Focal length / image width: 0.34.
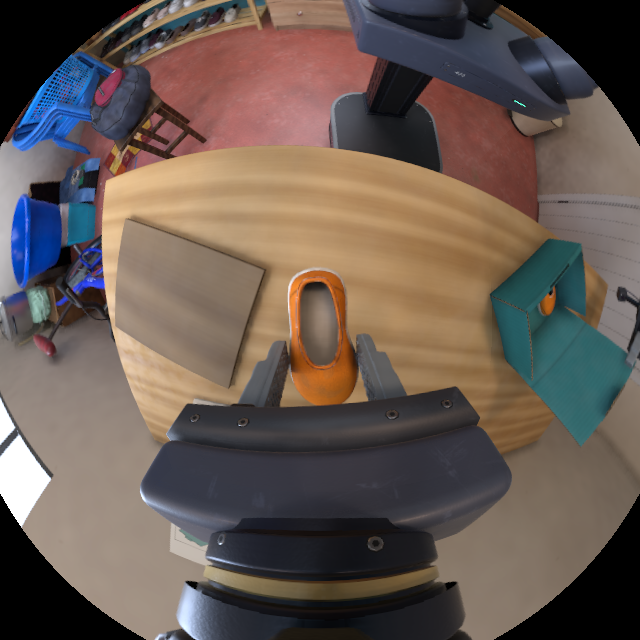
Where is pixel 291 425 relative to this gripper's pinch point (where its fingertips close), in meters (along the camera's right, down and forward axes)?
(-0.011, 0.012, -0.097)

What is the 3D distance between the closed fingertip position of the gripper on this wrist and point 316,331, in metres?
0.017

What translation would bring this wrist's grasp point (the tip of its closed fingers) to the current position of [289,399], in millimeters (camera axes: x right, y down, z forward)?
(-50, 105, 170)

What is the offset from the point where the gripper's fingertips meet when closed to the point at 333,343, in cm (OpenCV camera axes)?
(0.8, -0.5, -0.5)

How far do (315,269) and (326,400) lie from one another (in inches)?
3.81

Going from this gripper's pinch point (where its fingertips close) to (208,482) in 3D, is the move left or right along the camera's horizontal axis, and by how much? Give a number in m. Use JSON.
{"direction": "left", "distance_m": 0.032}

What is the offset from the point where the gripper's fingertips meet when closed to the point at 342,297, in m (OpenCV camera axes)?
(0.012, -0.035, -0.030)

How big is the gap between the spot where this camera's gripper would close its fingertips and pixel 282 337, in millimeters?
141

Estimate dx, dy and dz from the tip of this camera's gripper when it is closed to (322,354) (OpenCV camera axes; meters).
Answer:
(0.000, 0.004, -0.002)

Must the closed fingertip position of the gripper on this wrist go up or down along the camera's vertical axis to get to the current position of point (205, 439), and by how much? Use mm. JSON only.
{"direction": "down", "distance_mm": 18}

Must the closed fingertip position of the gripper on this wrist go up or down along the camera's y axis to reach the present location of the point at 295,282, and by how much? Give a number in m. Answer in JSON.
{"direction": "up", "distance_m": 0.044}

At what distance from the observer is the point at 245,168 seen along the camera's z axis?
0.215 m

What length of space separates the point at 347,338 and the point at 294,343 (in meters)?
0.035

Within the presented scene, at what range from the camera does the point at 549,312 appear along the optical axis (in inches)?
9.83

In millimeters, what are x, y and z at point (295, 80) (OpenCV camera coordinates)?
(-138, -1352, 696)

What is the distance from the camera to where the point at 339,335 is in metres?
0.139

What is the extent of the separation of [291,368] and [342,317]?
0.054m

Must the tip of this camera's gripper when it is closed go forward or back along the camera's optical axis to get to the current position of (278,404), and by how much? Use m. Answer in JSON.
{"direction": "back", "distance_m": 0.045}

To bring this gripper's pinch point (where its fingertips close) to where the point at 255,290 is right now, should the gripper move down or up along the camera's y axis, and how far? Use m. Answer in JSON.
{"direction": "up", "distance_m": 0.058}

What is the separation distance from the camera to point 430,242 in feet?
0.803
